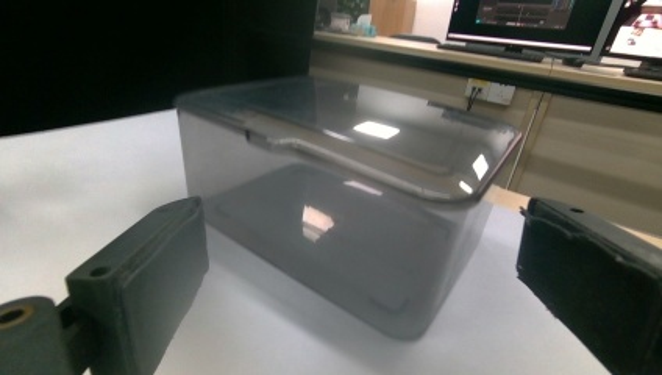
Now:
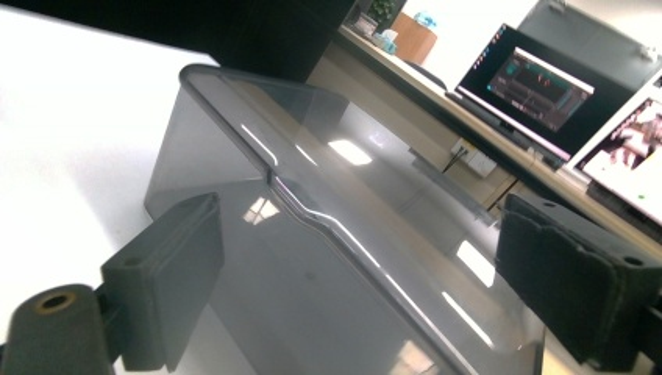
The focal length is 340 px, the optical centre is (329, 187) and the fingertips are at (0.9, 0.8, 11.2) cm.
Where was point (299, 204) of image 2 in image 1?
[269, 141]
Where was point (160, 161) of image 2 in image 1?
[187, 176]
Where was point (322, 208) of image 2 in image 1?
[287, 136]
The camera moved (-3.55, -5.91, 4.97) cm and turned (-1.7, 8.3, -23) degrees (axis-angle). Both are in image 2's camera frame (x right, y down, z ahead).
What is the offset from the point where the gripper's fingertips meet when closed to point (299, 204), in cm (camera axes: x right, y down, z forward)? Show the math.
Match in image 1: (269, 141)
Lens distortion: small
Corrected for the turn = (269, 141) rotated by (1.7, -8.3, 23) degrees = (243, 99)
Parallax in y = 99 - 204 = -105 px
Pixels from centre = 99 - 187 = -88 px
Depth = (focal length × move down - pixels from centre × move ahead) / parallax = (340 × (-5.91) - (-88) × 4.97) / (-105) = (-2009.4 - (-437.36)) / (-105) = -1572.04 / (-105) = 15.0 cm
Right of the camera = (x - centre x) × depth / focal length = (299 - 329) × 15.0 / 340 = -1.3 cm
Down from the camera = (y - centre y) × depth / focal length = (204 - 187) × 15.0 / 340 = 0.8 cm
Offset = (right, down, depth) - fingertips = (-1.3, 0.8, 15.0) - (0.9, 0.8, 11.2) = (-2.2, 0.0, 3.8) cm
Is that point where the fingertips would close? no
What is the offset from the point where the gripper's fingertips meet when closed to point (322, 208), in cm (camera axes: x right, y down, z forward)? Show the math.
Match in image 1: (287, 136)
Lens distortion: small
Corrected for the turn = (287, 136) rotated by (1.7, -8.3, 23) degrees = (263, 102)
Parallax in y = 102 - 208 = -106 px
Pixels from centre = 102 - 187 = -85 px
Depth = (focal length × move down - pixels from centre × move ahead) / parallax = (340 × (-5.91) - (-85) × 4.97) / (-106) = (-2009.4 - (-422.45)) / (-106) = -1586.95 / (-106) = 15.0 cm
Right of the camera = (x - centre x) × depth / focal length = (322 - 329) × 15.0 / 340 = -0.3 cm
Down from the camera = (y - centre y) × depth / focal length = (208 - 187) × 15.0 / 340 = 0.9 cm
Offset = (right, down, depth) - fingertips = (-0.3, 0.9, 15.0) - (0.9, 0.8, 11.2) = (-1.2, 0.1, 3.8) cm
Is that point where the fingertips would close? no
